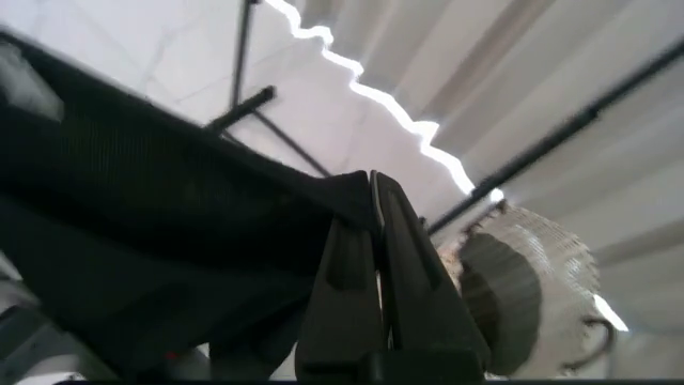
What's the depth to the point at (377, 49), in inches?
46.8 inches.
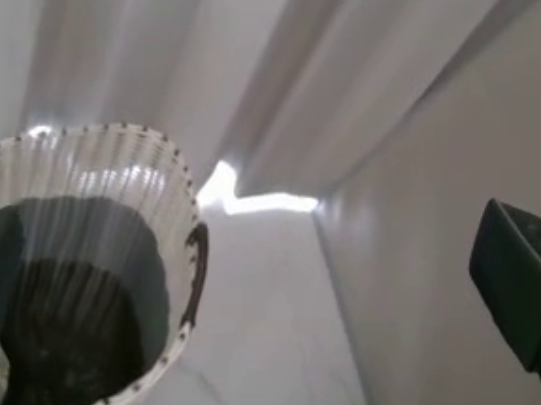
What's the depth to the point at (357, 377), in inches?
55.9 inches.
